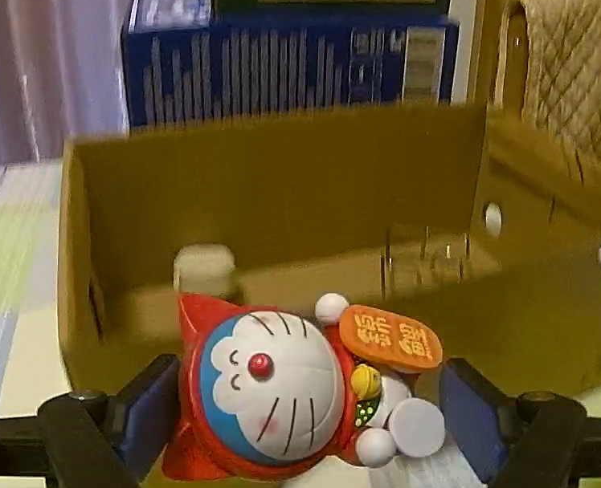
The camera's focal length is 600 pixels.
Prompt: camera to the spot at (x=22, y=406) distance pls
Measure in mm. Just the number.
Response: 343

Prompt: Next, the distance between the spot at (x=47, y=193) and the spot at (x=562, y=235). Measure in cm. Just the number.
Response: 49.3

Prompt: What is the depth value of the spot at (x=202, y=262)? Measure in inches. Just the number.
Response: 16.6

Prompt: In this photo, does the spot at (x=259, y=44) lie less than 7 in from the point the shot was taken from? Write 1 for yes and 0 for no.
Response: 0

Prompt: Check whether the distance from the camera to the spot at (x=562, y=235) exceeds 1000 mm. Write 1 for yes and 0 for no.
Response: 0

